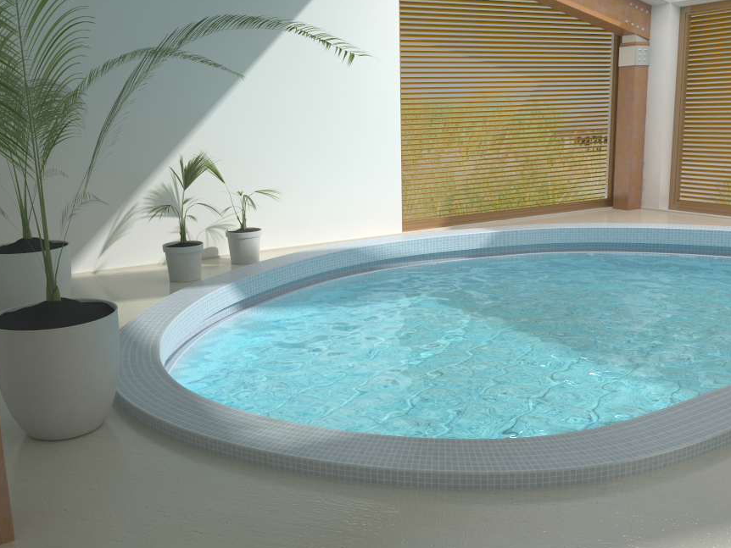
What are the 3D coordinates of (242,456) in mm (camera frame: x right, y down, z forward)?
(-597, 891, 3651)

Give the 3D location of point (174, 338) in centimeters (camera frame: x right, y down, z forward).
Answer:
(-151, 51, 589)

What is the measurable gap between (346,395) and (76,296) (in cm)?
332

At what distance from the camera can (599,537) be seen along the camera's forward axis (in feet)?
9.77

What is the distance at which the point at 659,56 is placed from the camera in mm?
11363

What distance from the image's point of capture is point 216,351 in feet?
20.2

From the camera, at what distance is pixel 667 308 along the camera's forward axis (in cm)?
718

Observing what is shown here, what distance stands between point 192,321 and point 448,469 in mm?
3559

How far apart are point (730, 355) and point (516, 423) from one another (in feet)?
7.26

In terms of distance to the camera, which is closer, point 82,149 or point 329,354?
point 329,354

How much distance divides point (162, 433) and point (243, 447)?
60 cm

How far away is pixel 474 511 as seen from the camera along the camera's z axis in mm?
3178

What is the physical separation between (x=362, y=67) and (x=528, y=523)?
7.31 meters

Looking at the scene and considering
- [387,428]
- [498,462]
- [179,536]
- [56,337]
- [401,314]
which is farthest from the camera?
[401,314]

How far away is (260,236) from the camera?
9088mm

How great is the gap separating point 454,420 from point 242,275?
3375mm

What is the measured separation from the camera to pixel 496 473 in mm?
3341

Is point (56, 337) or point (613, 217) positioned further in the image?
point (613, 217)

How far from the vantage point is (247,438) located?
12.2 ft

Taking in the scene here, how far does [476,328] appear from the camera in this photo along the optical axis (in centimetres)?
668

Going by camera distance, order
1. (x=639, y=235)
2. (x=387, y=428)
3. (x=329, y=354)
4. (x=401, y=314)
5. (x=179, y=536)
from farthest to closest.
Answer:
(x=639, y=235) > (x=401, y=314) > (x=329, y=354) > (x=387, y=428) > (x=179, y=536)

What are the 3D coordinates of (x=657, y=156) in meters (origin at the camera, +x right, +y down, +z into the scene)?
(4.46, -1.80, 11.62)

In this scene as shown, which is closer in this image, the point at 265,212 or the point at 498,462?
the point at 498,462
